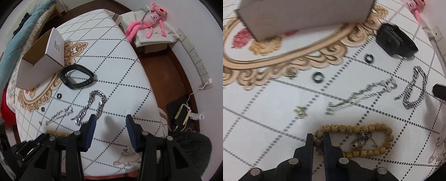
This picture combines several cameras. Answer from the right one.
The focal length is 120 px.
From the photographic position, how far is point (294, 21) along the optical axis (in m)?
0.143

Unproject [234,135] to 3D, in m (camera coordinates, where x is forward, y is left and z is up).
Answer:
(0.112, 0.126, -0.055)

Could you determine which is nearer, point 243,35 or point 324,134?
point 324,134

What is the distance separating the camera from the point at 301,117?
0.131 meters

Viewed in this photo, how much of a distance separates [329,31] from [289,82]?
9.4 cm

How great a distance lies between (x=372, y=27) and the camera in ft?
0.594

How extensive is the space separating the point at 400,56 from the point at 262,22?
0.203 metres

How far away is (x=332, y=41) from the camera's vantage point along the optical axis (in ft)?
0.531

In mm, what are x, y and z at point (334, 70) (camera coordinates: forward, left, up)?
(150, 0, 24)

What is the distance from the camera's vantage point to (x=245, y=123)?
0.392ft

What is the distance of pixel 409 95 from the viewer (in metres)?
0.156

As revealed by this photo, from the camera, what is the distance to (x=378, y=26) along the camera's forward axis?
184 mm

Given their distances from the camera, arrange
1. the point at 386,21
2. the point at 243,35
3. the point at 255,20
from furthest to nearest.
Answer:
1. the point at 386,21
2. the point at 243,35
3. the point at 255,20

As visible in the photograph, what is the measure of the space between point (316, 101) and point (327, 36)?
3.66 inches

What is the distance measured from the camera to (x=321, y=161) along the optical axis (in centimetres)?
12.1

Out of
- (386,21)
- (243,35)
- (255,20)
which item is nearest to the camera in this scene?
(255,20)

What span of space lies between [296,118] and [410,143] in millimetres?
157

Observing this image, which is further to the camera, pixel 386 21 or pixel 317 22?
pixel 386 21

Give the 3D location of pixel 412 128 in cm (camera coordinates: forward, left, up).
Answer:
(14.5, -11.3, -4.9)

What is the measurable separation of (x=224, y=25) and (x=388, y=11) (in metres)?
0.340

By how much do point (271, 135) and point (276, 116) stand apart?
0.079ft

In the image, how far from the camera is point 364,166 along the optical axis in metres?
0.125
